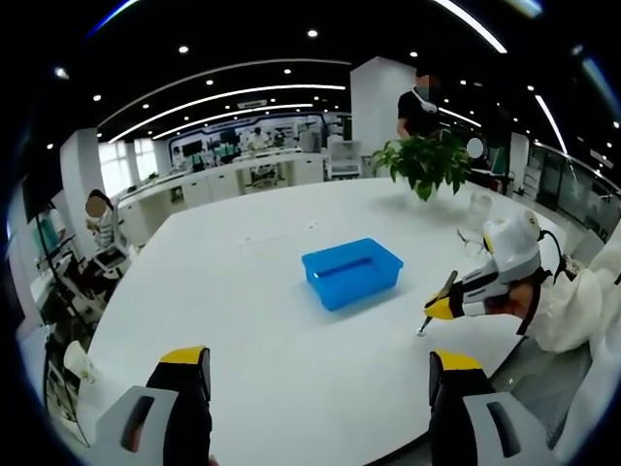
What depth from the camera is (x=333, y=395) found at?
213 millimetres

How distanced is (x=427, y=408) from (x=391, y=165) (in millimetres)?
764

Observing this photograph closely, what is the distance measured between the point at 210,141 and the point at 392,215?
5658 mm

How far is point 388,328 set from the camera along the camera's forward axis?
298 millimetres

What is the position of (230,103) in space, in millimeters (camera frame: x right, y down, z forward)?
(-2440, -3922, 3960)

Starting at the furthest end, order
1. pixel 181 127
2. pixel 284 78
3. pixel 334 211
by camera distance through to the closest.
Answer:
pixel 181 127
pixel 284 78
pixel 334 211

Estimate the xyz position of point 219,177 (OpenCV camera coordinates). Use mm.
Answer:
(-1287, -932, 2211)

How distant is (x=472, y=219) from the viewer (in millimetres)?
573

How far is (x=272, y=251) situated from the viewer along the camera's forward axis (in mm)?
510

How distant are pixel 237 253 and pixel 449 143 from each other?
761mm

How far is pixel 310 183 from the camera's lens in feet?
8.714

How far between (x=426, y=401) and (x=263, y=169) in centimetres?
470.2

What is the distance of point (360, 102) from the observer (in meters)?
2.875

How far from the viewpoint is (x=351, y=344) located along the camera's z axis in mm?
281

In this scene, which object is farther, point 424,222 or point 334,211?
point 334,211

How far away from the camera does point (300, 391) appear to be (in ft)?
0.718

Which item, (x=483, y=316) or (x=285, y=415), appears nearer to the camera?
(x=285, y=415)

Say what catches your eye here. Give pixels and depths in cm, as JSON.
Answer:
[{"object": "container", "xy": [351, 273], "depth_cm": 42.0}, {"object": "potted plant", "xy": [427, 160], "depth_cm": 54.3}]
